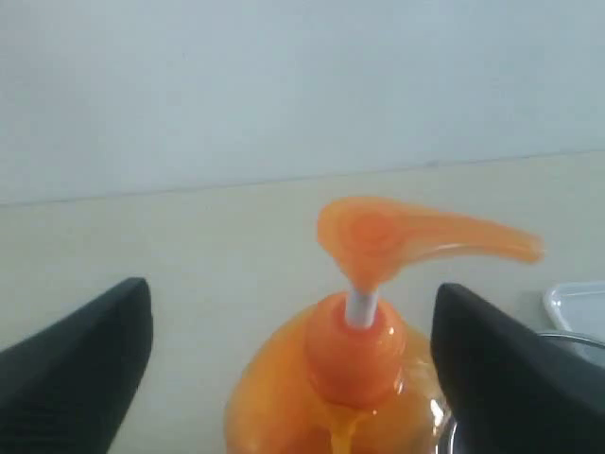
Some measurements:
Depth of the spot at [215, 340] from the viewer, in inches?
About 17.4 in from the camera.
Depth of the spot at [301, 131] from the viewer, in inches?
About 23.0 in from the camera.
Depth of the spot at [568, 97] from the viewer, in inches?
About 24.1 in from the camera.
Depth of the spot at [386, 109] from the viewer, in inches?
About 22.9 in from the camera.
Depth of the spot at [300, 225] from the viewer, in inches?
About 22.4 in from the camera.
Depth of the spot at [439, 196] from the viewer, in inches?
About 24.1 in from the camera.
